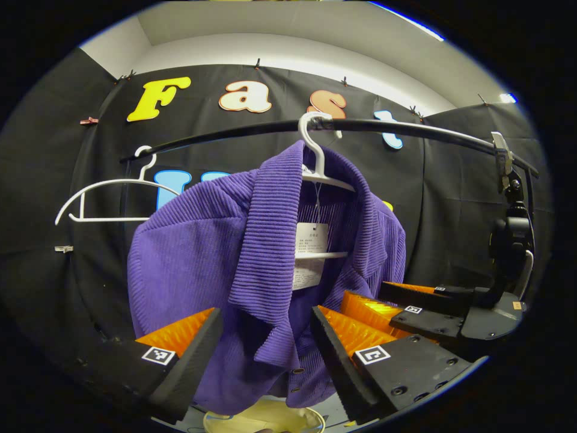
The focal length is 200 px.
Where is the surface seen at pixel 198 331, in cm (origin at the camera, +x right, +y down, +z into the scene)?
(-5.7, 8.6, 9.5)

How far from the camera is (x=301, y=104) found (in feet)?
2.49

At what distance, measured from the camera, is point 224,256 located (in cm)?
16.6

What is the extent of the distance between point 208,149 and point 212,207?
0.63 metres

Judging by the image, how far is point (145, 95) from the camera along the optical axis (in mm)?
576

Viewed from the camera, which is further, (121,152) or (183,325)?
(121,152)

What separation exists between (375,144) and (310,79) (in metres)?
0.53

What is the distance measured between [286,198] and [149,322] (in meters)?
0.18

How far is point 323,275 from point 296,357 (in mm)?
122

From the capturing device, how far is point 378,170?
814 mm

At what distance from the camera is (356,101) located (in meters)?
0.82

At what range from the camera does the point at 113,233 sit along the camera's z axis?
0.61 meters

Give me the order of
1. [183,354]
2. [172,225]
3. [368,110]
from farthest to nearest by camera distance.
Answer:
[368,110] → [172,225] → [183,354]

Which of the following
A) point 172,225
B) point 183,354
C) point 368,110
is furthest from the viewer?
point 368,110

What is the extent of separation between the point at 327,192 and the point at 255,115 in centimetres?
68.6

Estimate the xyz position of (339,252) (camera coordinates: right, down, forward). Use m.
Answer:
(0.064, 0.049, 0.226)

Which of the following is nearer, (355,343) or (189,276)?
(355,343)

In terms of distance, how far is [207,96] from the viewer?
2.171ft

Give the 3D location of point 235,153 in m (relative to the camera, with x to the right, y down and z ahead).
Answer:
(-0.201, -0.283, 0.697)

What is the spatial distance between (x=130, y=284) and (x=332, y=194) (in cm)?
24.3

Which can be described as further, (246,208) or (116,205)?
(116,205)

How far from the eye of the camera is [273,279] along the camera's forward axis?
14.2 centimetres

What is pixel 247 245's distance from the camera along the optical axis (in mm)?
149
